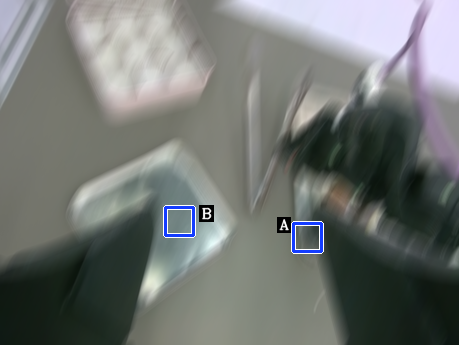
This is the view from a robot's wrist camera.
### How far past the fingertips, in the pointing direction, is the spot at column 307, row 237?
151 millimetres.

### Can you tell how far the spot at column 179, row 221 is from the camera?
436 millimetres.

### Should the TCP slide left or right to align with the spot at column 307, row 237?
Right.

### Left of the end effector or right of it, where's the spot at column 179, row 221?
Left.

